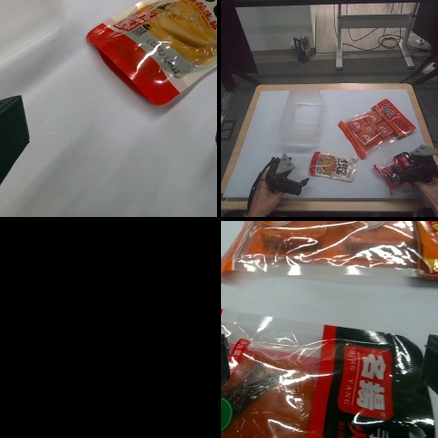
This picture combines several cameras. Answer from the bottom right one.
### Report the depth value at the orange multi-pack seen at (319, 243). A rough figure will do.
It's 18 cm away.

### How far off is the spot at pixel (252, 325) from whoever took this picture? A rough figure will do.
13 cm from the camera.

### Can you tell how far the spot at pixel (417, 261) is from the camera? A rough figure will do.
It's about 18 cm away.

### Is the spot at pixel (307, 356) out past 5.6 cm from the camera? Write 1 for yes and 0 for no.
1

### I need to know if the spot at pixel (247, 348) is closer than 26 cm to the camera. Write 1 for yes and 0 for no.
1

